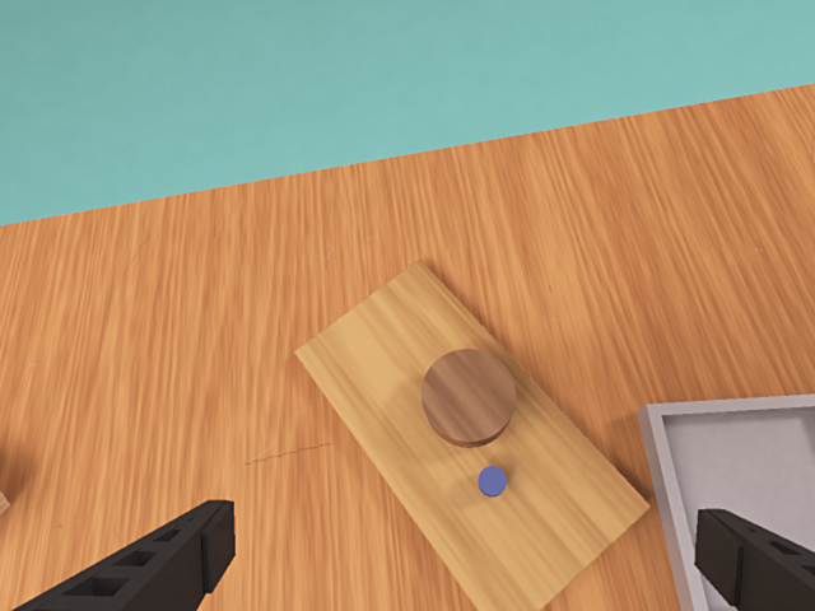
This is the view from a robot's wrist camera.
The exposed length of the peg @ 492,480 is 0.4 inches.
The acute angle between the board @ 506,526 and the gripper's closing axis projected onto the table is 51 deg.
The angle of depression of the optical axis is 65 deg.
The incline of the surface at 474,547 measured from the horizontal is 0 deg.
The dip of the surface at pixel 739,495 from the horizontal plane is 0 deg.
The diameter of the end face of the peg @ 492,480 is 0.4 inches.
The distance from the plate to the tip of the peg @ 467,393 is 0.7 inches.
